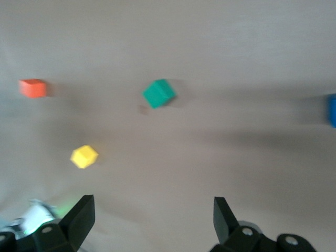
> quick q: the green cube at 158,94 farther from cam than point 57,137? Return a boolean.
False
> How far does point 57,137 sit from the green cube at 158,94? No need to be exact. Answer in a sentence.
The distance of the green cube at 158,94 from point 57,137 is about 52 centimetres.
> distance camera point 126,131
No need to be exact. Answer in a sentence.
From the viewpoint of this photo, point 126,131 is 60 centimetres away.
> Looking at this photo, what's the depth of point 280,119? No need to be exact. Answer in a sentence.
From the viewpoint of this photo, point 280,119 is 41 centimetres away.
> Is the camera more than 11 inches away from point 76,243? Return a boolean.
False
